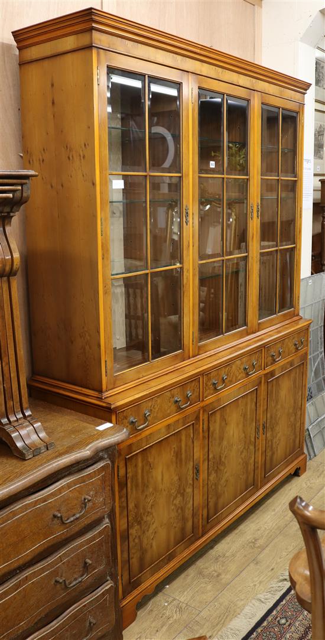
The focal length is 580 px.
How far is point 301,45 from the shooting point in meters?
3.38

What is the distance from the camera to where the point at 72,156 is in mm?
1952

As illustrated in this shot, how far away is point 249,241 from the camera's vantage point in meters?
2.79

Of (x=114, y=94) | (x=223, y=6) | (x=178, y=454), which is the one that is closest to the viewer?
(x=114, y=94)

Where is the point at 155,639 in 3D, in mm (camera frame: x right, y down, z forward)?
(-27, 1187, 2168)

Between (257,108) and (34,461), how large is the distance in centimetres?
191

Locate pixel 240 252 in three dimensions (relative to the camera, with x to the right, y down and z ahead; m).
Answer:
(0.37, -0.32, 2.76)

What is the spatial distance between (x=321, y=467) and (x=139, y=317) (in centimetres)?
190

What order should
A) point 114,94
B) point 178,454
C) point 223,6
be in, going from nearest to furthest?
1. point 114,94
2. point 178,454
3. point 223,6

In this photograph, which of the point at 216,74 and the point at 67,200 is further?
the point at 216,74

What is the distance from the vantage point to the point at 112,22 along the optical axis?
187 cm

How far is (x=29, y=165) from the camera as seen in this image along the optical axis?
2100 mm

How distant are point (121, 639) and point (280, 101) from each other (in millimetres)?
2449

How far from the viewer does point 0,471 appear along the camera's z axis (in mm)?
1580

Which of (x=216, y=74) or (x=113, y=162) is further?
(x=216, y=74)

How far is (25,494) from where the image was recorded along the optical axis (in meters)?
1.57

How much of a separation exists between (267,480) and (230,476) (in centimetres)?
41

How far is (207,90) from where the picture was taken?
2385mm

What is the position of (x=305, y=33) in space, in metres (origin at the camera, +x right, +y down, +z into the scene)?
(0.82, -1.64, 3.34)

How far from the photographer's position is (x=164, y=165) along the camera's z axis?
2.23 meters

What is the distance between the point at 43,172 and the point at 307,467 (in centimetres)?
241

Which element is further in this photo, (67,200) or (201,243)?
(201,243)

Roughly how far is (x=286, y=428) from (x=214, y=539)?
753 mm
